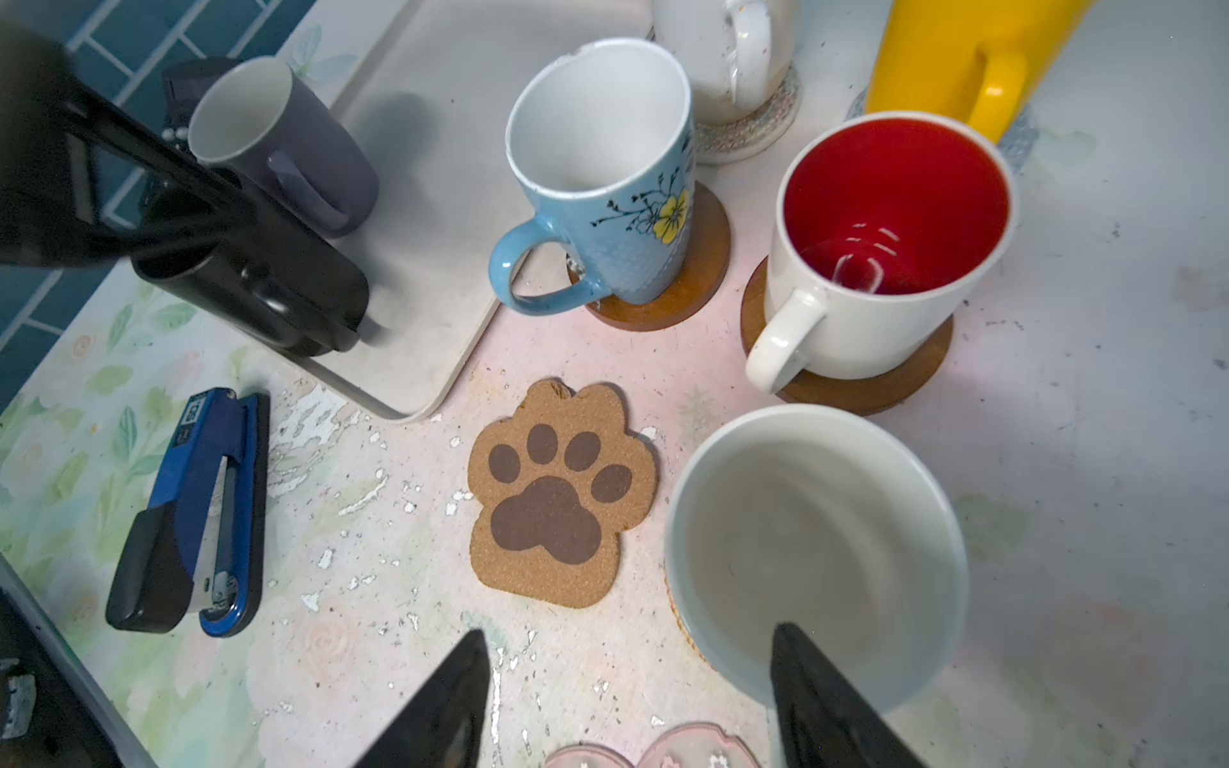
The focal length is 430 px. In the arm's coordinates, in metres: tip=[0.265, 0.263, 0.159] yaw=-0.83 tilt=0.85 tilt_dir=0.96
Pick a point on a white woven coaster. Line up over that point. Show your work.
White woven coaster: at (751, 133)
Where the gripper would land: (686, 606)
Gap right in the picture: about 0.061 m
Gap up in the picture: about 0.282 m
Picture right, in the arm's axes = (cos(yaw), sin(yaw)) = (cos(-0.83), sin(-0.83)) = (0.675, -0.738)
Picture up, in the arm's axes = (-sin(yaw), cos(yaw)) = (0.738, 0.675)
Move = gap right * picture right + gap up * picture up = 0.061 * (0.675, -0.738) + 0.282 * (0.738, 0.675) = (0.249, 0.145) m
Goal = tip + move = (0.265, 0.263) + (0.249, 0.145) = (0.514, 0.408) m
Distance to move = sqrt(0.249^2 + 0.145^2) = 0.288 m
Lined up already (within 0.02 m)? 0.288 >= 0.02, so no
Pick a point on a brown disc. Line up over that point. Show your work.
Brown disc: at (692, 279)
Where the gripper would land: (686, 606)
Gap right in the picture: about 0.015 m
Gap up in the picture: about 0.176 m
Picture right, in the arm's axes = (cos(yaw), sin(yaw)) = (cos(-0.83), sin(-0.83)) = (0.675, -0.738)
Picture up, in the arm's axes = (-sin(yaw), cos(yaw)) = (0.738, 0.675)
Move = gap right * picture right + gap up * picture up = 0.015 * (0.675, -0.738) + 0.176 * (0.738, 0.675) = (0.140, 0.108) m
Goal = tip + move = (0.265, 0.263) + (0.140, 0.108) = (0.405, 0.371) m
Distance to move = sqrt(0.140^2 + 0.108^2) = 0.177 m
Lined up already (within 0.02 m)? 0.177 >= 0.02, so no
